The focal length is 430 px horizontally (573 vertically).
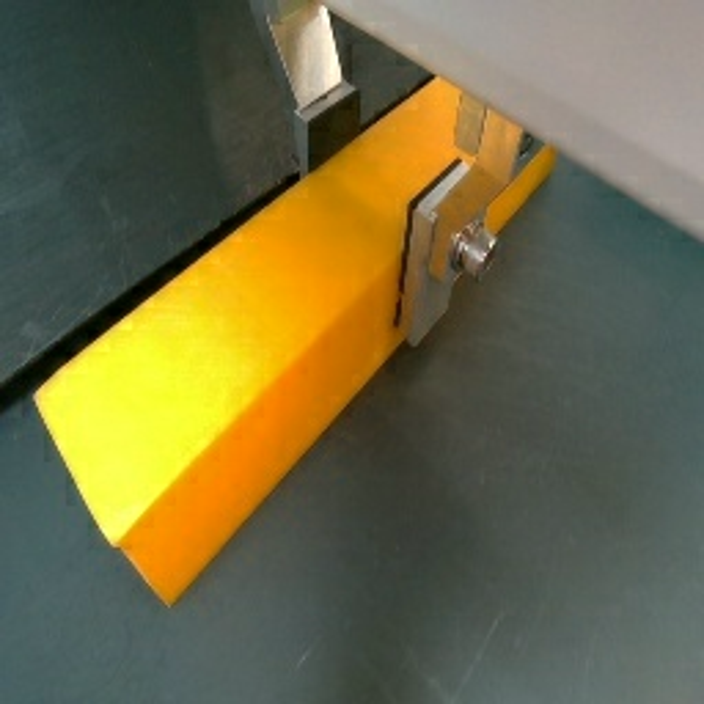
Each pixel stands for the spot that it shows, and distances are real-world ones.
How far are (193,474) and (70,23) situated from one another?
134 millimetres

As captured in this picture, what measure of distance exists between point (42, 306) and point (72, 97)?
0.055 metres

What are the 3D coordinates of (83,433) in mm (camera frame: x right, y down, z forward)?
(-55, 12, 90)

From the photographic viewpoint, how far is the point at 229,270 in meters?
0.111

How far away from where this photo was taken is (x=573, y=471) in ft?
0.405

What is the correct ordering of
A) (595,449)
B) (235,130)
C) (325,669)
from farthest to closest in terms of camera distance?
(235,130) → (595,449) → (325,669)

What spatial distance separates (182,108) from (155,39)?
0.020 m

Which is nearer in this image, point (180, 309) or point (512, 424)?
point (180, 309)

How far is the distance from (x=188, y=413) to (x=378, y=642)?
61 mm

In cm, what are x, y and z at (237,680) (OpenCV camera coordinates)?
(-2.5, 5.8, 10.1)

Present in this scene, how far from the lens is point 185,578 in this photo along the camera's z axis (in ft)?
0.354

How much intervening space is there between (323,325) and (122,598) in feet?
0.246

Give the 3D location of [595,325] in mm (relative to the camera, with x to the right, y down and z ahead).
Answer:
(88, -8, 150)

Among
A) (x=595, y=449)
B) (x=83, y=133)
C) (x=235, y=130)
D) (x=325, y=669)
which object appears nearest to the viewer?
(x=325, y=669)

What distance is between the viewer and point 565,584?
0.108 metres

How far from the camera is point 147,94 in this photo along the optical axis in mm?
158

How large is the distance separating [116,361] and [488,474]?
3.95 inches

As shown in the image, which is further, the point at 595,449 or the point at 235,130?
the point at 235,130

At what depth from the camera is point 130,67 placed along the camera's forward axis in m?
0.156

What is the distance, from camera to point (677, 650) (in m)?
0.100

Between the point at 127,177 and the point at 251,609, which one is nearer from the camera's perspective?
the point at 251,609

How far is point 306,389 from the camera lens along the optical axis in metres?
0.109

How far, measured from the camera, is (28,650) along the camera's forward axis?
106mm
